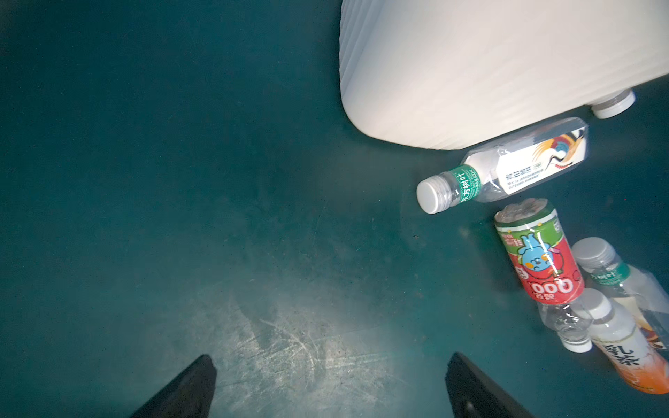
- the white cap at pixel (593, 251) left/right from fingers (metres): right by 0.371
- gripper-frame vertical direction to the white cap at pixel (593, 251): down
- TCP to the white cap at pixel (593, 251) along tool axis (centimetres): 21.3
